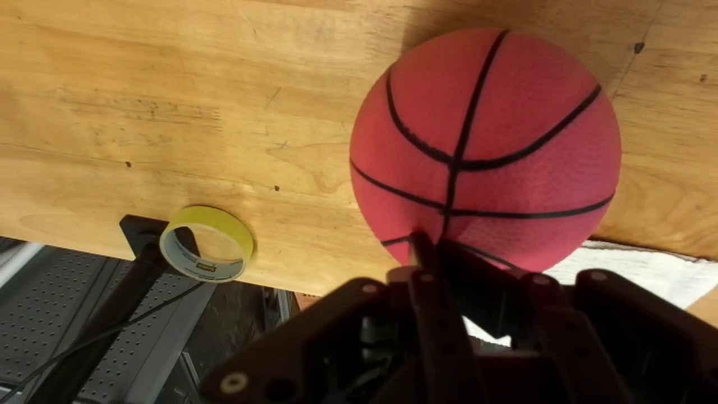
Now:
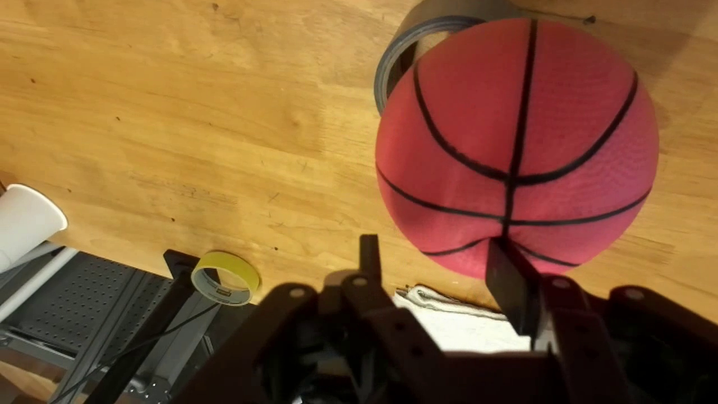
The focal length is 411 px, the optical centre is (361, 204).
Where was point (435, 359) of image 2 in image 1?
on the gripper
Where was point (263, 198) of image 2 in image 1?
[257, 102]
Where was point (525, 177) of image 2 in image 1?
moved
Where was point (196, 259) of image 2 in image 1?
[165, 223]
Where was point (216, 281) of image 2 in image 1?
[195, 254]
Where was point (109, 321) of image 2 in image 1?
[65, 342]
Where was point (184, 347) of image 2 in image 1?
[160, 367]
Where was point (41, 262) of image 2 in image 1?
out of view
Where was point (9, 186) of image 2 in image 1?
out of view
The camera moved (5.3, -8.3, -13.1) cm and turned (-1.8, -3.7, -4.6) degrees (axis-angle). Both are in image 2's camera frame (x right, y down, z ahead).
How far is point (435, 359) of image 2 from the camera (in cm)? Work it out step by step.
Same point in image 1: it moves with the camera, so can't triangulate
Depth ≈ 8.5 cm
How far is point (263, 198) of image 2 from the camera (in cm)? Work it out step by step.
Same point in image 1: (257, 102)
Lens distortion: small
With the camera's turn undone = (257, 102) rotated by (1.8, 3.7, 4.6) degrees = (293, 83)
Parallax in y = 83 - 198 = -115 px
Pixels from centre = 83 - 204 = -121 px
Depth = (focal length × move down - pixels from centre × move ahead) / parallax = (411 × (-8.3) - (-121) × (-13.1)) / (-115) = (-3411.3 - 1585.1) / (-115) = -4996.4 / (-115) = 43.4 cm
